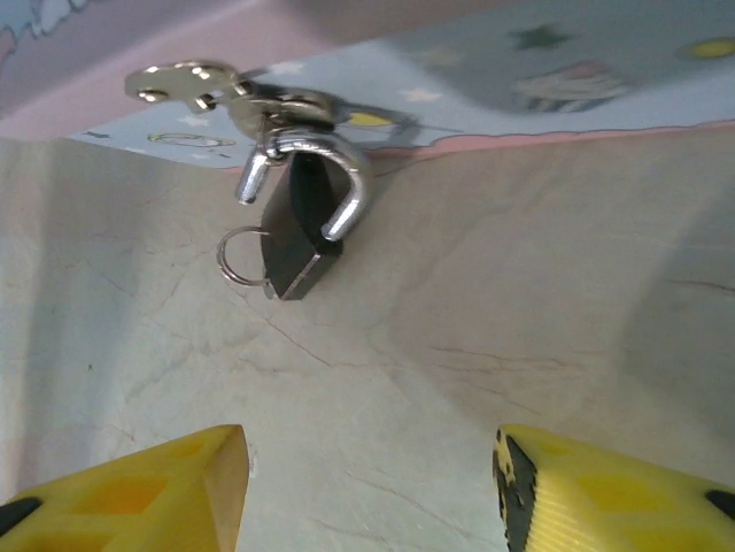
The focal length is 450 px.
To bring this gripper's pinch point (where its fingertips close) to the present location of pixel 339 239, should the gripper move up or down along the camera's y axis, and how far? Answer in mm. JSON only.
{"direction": "up", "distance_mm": 45}

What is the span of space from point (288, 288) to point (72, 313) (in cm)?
19.8

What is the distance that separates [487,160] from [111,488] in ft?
0.323

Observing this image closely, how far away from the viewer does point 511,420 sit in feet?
0.336

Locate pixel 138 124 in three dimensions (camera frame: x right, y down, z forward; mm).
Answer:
(-52, -36, 105)

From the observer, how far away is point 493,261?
10.5 centimetres

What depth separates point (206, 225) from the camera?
17.6cm

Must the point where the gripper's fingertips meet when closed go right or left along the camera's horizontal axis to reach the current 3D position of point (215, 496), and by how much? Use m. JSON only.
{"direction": "left", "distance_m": 0.026}

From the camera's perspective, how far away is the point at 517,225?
10.2cm

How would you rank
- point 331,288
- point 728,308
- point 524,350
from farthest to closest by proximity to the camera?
point 331,288 → point 524,350 → point 728,308

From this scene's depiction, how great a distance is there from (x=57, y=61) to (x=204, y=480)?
7.3cm

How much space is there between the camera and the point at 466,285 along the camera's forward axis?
109 millimetres

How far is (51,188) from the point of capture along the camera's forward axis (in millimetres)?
277

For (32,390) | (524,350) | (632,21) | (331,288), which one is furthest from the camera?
(32,390)

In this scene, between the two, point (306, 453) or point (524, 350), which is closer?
point (524, 350)

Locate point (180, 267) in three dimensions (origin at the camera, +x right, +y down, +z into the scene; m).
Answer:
(-0.075, -0.004, 0.187)

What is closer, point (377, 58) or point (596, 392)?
point (377, 58)

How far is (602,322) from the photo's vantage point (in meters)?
0.091

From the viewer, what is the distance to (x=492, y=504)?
105mm

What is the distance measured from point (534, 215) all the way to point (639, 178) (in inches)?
0.82

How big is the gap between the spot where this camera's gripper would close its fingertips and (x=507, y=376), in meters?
0.035

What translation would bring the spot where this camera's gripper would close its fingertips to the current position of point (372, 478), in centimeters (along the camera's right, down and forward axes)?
(0.1, 2.1, 3.4)

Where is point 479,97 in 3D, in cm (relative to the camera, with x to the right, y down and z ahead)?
(2.0, -3.1, 7.6)

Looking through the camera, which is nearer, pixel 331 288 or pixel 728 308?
pixel 728 308

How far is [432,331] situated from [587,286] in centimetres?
3.8

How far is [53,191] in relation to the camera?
0.905 ft

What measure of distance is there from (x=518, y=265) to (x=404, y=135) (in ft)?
0.127
